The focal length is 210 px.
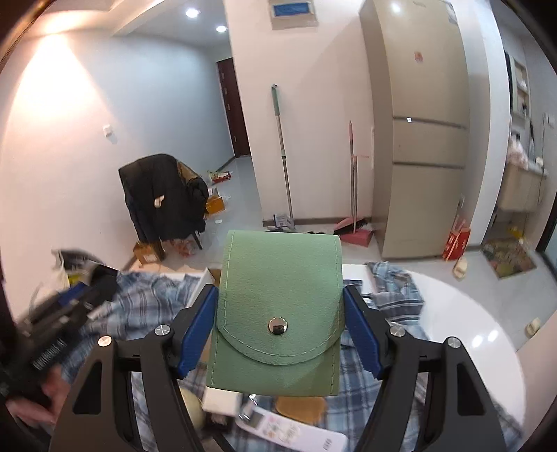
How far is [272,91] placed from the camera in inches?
50.77

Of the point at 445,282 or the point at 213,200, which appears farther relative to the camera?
the point at 213,200

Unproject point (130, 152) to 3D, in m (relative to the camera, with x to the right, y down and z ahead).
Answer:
(-1.497, -0.807, 1.689)

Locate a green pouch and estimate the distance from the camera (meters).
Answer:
(278, 313), 0.107 meters

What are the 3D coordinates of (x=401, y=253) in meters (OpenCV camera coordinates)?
(0.872, 0.154, 1.317)

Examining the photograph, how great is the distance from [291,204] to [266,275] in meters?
1.684

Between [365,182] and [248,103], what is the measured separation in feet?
3.518

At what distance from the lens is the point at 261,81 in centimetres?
125.4

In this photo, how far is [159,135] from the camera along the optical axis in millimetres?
2106

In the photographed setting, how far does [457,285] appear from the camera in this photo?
1038 mm

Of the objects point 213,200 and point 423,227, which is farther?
point 213,200

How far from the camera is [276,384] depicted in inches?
3.52

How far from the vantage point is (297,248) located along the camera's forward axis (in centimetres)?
12.6

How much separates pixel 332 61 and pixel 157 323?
1.660m

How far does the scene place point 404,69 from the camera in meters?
0.675

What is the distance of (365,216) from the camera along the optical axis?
1692 millimetres

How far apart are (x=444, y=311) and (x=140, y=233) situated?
5.942 ft

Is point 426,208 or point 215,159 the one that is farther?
point 215,159
